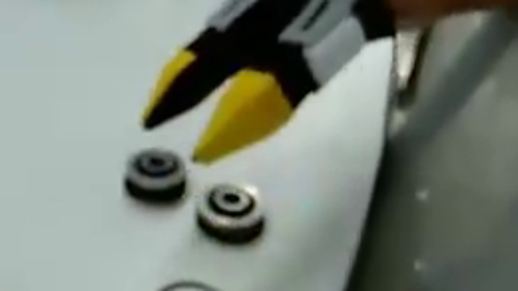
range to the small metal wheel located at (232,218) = 10 inches
